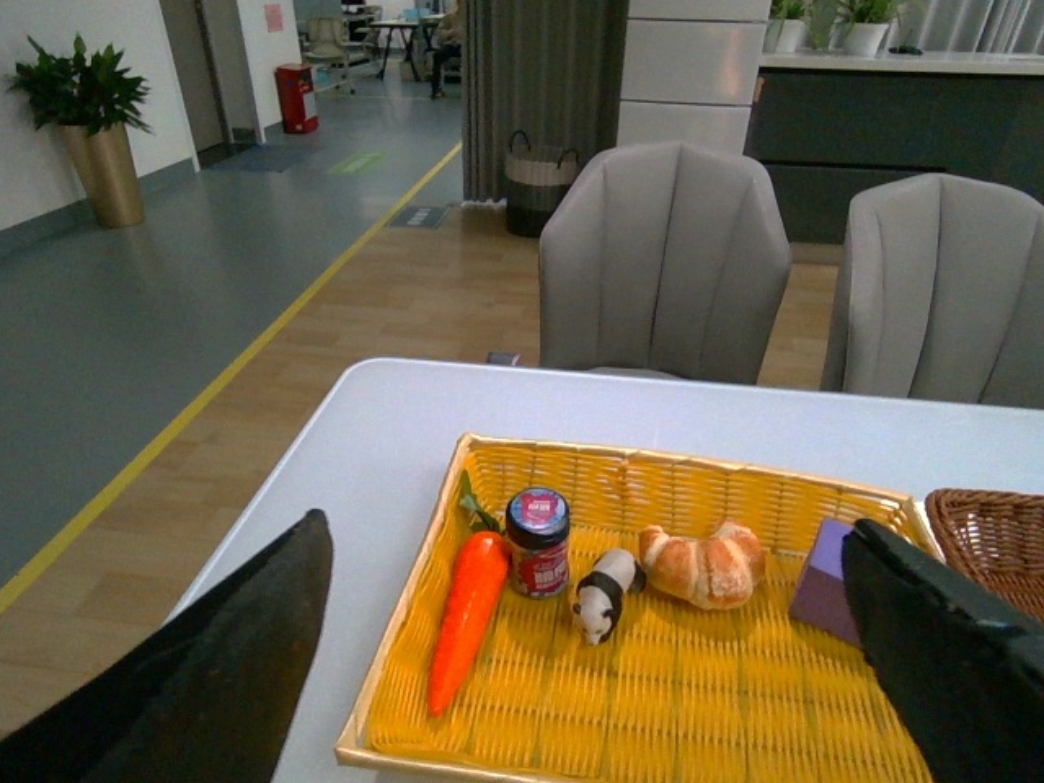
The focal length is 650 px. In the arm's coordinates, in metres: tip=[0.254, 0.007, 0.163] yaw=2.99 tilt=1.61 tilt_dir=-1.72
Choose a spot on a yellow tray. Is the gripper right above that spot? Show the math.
Yellow tray: at (490, 743)
Spot straight below the gripper: below the picture
Error right in the picture ≈ -0.016 m
Error up in the picture ≈ 0.180 m
Picture right, in the arm's axes = (cos(yaw), sin(yaw)) = (cos(2.99), sin(2.99)) = (-0.989, 0.151)
Picture up, in the arm's axes = (-sin(yaw), cos(yaw)) = (-0.151, -0.989)
Move = error right · picture right + error up · picture up = -0.016 · (-0.989, 0.151) + 0.180 · (-0.151, -0.989) = (-0.011, -0.180) m
Goal = tip + move = (0.254, 0.007) + (-0.011, -0.180) = (0.243, -0.173) m
Length of the move = √((-0.011)² + (-0.180)²) = 0.180 m
Lined up (within 0.02 m)? 0.180 ≥ 0.02, so no
